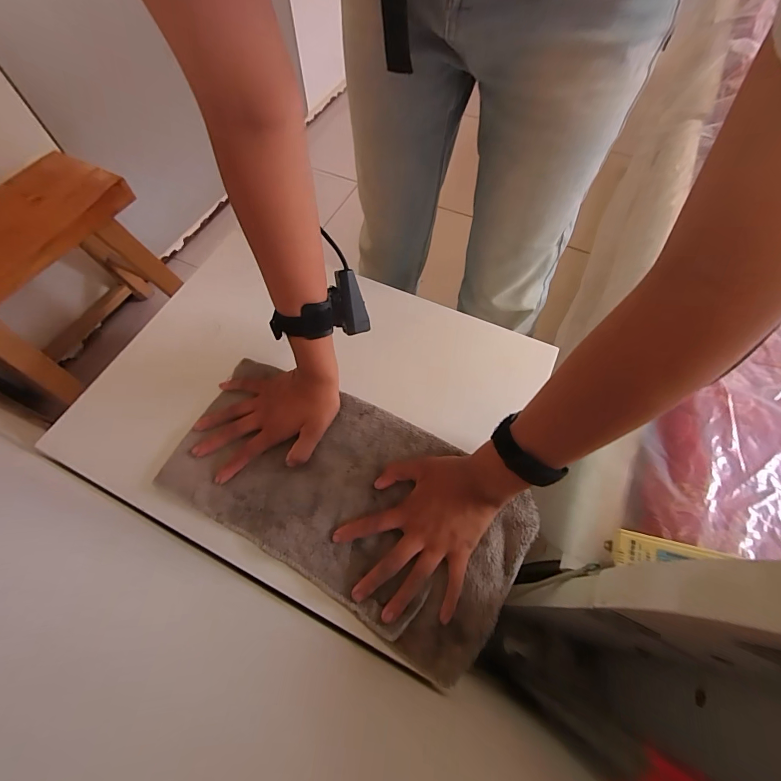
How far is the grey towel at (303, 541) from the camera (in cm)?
39.9
